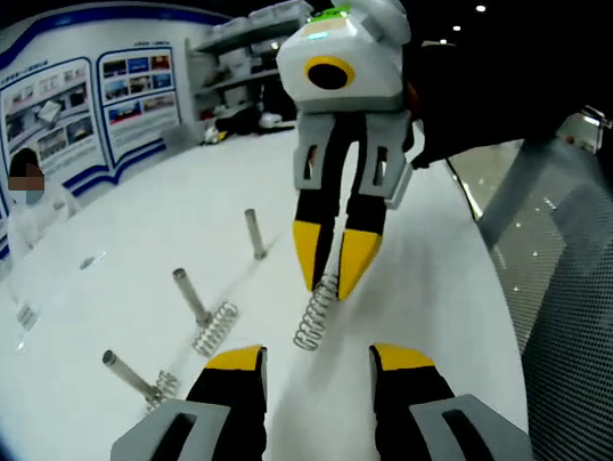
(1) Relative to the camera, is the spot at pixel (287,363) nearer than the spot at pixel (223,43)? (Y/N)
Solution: Y
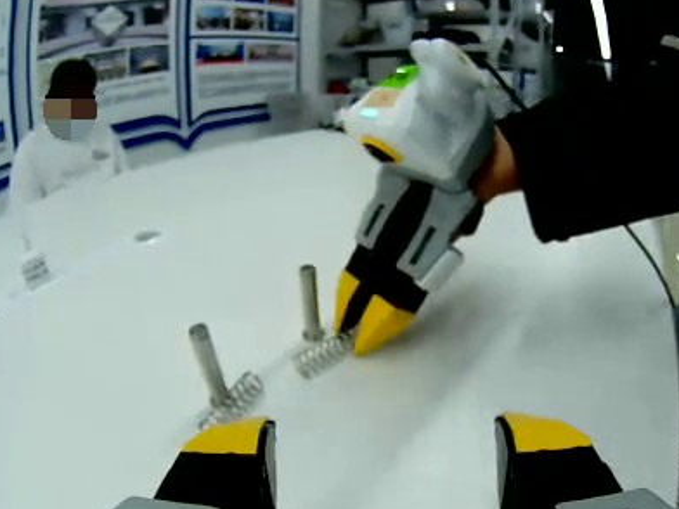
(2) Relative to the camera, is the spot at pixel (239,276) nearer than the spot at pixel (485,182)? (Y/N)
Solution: N
